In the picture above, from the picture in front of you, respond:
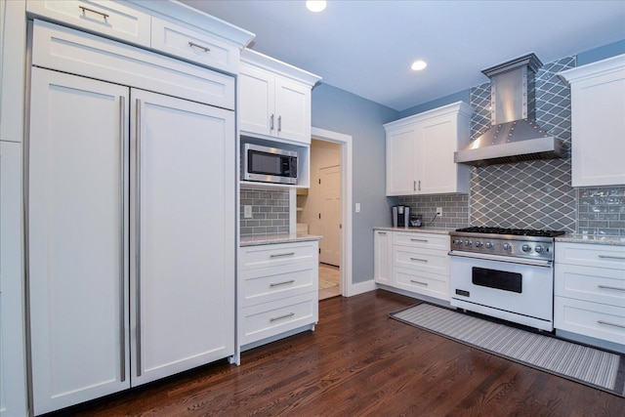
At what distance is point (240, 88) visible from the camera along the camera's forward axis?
2.27 meters

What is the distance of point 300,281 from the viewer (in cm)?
254

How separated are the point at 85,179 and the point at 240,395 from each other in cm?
155

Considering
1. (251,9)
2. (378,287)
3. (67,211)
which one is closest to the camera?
(67,211)

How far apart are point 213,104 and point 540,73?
11.4 feet

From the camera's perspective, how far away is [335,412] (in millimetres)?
1615

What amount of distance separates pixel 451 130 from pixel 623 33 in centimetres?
156

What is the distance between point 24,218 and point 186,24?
145 cm

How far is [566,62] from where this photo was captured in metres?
2.97

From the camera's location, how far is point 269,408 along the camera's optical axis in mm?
1647

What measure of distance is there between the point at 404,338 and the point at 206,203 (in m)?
2.05

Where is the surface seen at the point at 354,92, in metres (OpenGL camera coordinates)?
(0.57, 1.57, -3.84)

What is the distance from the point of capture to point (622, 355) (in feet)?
7.24

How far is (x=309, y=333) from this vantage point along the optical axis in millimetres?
2643

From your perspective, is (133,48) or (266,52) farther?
(266,52)

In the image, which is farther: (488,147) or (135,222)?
(488,147)

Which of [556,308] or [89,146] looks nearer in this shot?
[89,146]

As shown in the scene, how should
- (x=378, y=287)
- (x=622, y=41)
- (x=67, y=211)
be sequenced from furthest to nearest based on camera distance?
(x=378, y=287) > (x=622, y=41) > (x=67, y=211)

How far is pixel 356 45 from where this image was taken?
2.75m

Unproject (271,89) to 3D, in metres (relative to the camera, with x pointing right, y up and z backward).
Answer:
(-0.36, 1.06, -2.53)

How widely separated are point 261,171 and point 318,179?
3.60 meters

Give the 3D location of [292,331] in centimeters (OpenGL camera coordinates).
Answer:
(-18, -111, -258)

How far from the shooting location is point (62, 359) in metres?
1.51
